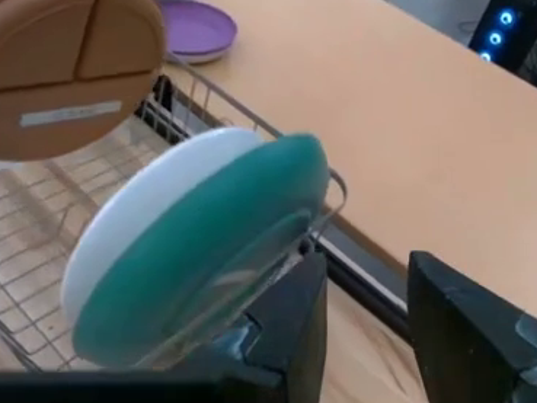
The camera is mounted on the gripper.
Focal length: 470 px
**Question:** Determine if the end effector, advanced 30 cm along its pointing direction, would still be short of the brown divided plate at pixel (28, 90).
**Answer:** no

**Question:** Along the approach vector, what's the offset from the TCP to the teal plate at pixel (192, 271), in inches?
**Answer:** Approx. 6.3 in.

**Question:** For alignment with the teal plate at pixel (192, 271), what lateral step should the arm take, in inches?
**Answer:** Looks like 3.7 in to the left.

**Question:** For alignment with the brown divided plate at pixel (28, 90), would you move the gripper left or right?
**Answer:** Left for the brown divided plate at pixel (28, 90).

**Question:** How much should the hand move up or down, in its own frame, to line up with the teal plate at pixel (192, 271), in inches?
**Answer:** The gripper should go 3.6 in down.

